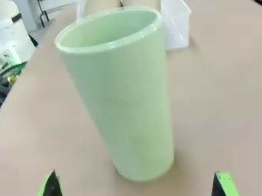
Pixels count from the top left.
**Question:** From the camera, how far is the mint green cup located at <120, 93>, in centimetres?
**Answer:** roughly 20.4 cm

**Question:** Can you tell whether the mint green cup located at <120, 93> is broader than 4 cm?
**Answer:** yes

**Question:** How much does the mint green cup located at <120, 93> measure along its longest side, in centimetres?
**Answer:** roughly 16.6 cm

